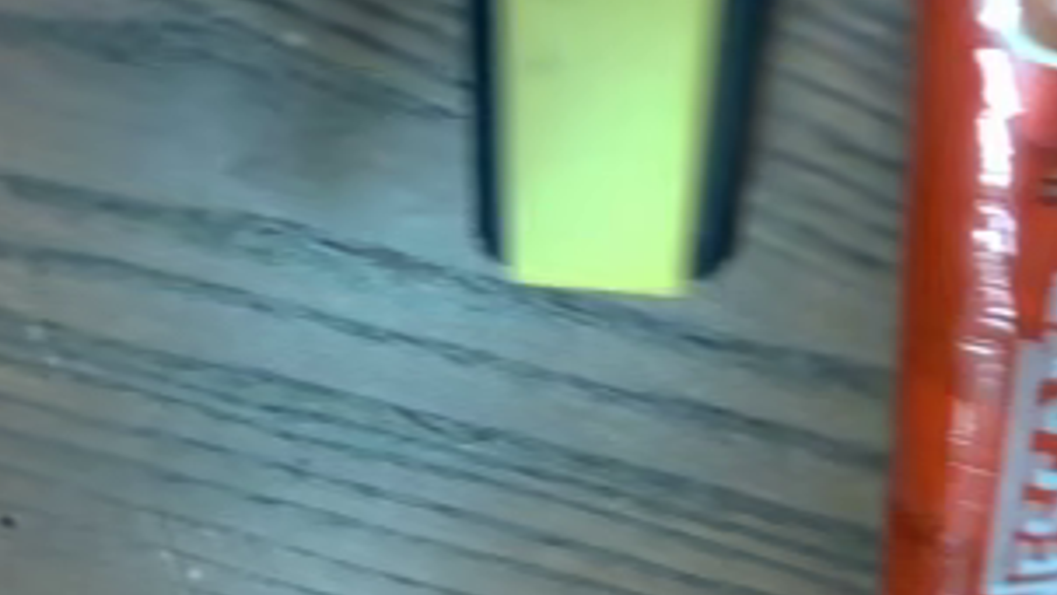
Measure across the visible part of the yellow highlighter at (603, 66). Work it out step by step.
Physical span ≈ 2.2 cm
Edge pixels: (474, 66), (757, 66)
Span in the image = 757 − 474 = 283 px
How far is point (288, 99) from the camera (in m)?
0.109
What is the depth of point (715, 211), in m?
0.095
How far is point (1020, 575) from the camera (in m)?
0.118
